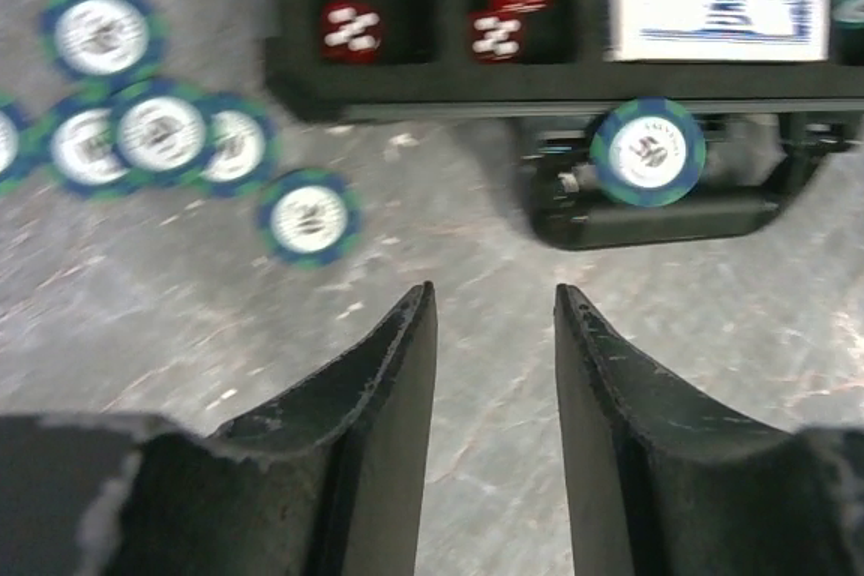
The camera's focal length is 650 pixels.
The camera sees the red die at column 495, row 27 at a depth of 23.0 cm.
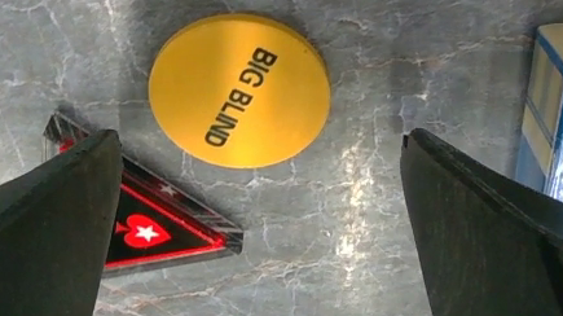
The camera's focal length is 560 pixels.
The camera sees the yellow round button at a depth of 14.4 cm.
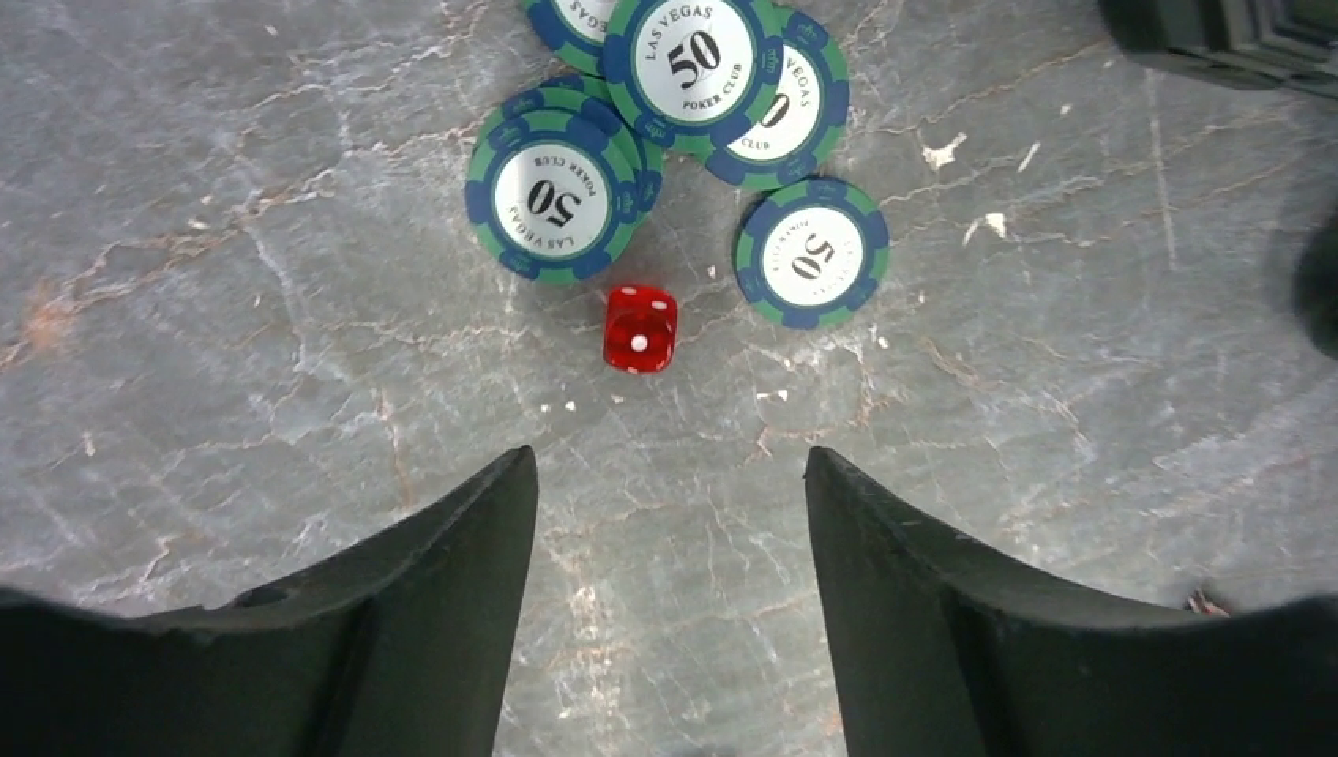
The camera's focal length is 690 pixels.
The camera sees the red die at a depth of 17.1 cm.
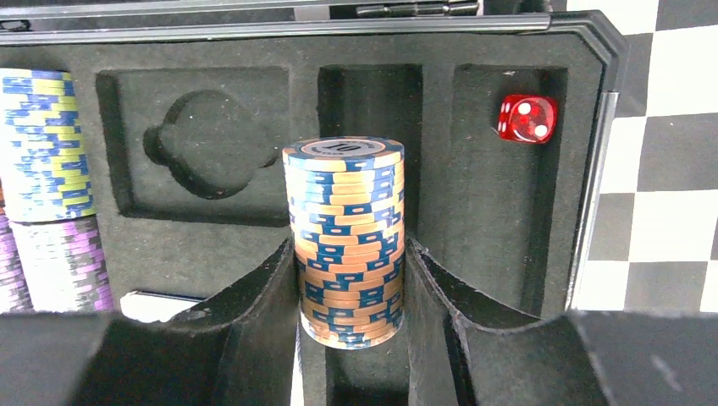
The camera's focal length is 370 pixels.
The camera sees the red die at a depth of 14.0 cm.
